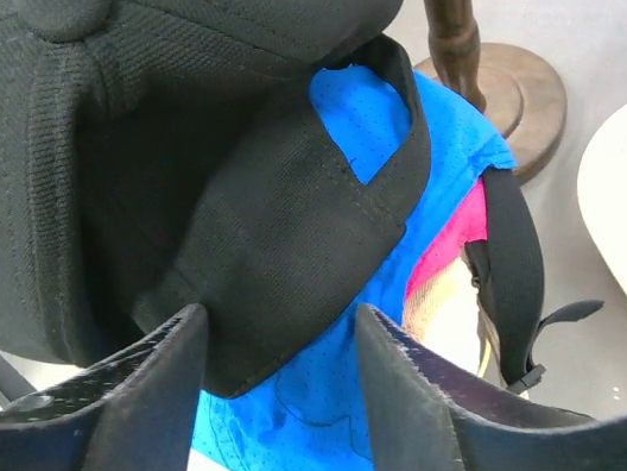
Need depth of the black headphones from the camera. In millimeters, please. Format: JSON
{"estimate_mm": null}

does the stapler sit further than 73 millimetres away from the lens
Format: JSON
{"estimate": null}

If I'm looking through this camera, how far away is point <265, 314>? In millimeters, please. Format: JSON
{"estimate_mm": 135}

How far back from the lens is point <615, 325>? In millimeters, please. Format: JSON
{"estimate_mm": 312}

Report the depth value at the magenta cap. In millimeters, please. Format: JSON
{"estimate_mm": 161}

